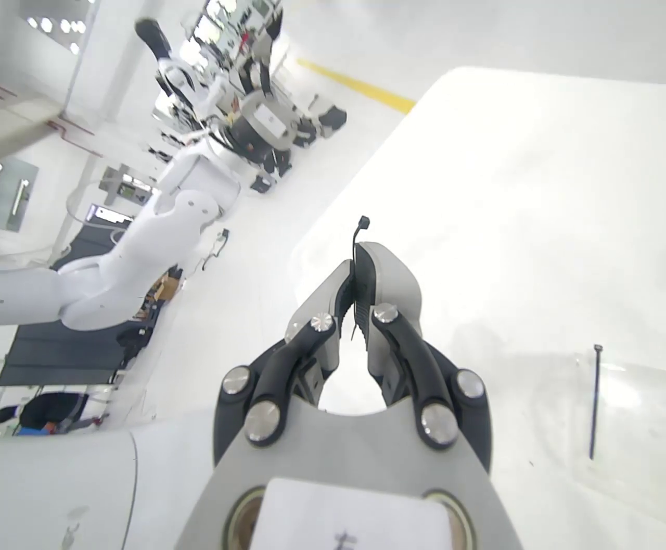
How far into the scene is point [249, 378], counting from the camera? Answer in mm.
69 mm.
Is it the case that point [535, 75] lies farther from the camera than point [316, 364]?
Yes.
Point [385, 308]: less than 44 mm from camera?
No.
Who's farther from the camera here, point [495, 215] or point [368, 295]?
Point [495, 215].
